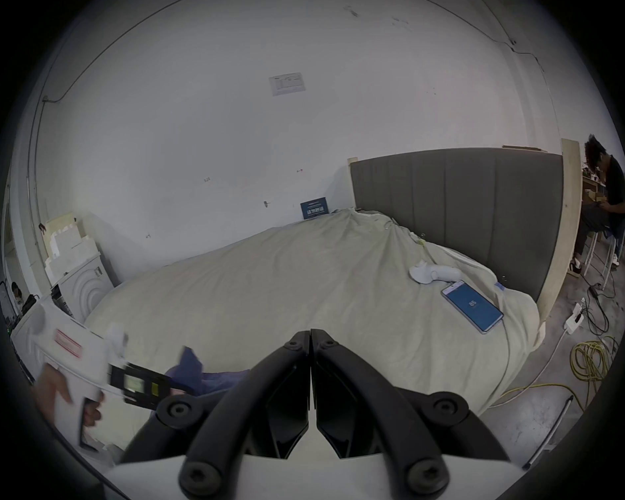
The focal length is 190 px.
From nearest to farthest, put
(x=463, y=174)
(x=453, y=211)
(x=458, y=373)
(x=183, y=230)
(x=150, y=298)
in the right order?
1. (x=458, y=373)
2. (x=463, y=174)
3. (x=453, y=211)
4. (x=150, y=298)
5. (x=183, y=230)

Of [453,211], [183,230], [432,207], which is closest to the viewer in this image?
[453,211]

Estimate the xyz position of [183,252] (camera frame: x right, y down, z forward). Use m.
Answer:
(-0.945, 0.017, 1.175)

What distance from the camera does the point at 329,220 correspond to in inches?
41.02

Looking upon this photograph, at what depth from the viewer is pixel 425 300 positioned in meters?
0.36

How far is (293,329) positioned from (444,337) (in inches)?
12.15

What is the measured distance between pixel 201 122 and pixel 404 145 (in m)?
1.47

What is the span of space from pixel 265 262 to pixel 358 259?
0.37 meters

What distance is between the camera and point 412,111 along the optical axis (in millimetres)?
1100

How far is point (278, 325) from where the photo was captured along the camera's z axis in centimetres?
40.9

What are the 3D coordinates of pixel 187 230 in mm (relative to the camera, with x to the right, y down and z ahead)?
(-877, -134, 1134)

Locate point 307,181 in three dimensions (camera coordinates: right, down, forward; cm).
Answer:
(-3.2, -45.0, 118.7)

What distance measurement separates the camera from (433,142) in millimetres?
1217

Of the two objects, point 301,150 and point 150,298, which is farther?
point 301,150

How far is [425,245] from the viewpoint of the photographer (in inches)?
19.97

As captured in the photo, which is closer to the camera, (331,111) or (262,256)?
(262,256)

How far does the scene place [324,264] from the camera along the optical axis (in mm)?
600

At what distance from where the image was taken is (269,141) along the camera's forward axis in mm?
1047

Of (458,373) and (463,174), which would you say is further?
(463,174)

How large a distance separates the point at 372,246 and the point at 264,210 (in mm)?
822

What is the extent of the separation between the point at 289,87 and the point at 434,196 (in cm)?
114.1

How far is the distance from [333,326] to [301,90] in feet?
4.43

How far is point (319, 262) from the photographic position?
62.3 centimetres
